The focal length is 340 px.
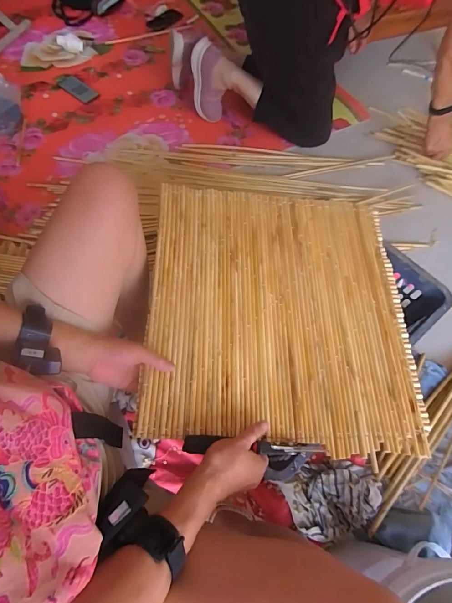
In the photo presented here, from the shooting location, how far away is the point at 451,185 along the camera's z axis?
3.967 feet

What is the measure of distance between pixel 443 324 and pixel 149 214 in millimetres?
888

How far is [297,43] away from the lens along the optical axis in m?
0.959

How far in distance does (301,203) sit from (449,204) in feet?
2.508

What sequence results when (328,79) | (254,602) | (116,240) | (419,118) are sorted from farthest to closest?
(419,118) > (328,79) > (116,240) > (254,602)

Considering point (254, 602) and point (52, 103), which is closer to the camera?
point (254, 602)

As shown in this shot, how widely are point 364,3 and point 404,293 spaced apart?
68.8 centimetres

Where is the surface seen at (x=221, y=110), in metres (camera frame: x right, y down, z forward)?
(-0.025, -0.675, 1.269)

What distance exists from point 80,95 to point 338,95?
981 millimetres

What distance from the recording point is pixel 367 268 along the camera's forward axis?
0.665 meters

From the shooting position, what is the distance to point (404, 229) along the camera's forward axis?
1141 mm

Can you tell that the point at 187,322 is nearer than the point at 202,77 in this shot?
Yes

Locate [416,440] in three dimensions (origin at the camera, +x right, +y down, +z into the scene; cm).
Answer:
(28.1, 21.0, 52.4)

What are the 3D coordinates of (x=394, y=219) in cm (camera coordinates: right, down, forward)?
(53.5, -25.7, 116.5)

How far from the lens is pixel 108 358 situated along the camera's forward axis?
1.545ft

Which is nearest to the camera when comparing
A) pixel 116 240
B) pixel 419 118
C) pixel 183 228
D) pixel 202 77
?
pixel 116 240

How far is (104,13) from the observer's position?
5.021 ft

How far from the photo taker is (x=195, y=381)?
50.8cm

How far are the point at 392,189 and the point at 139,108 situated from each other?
3.094 ft

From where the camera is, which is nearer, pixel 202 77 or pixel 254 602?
pixel 254 602

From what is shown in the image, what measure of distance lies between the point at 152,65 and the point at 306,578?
1.686m

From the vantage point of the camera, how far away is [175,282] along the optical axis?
0.582m

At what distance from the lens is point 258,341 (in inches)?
22.09
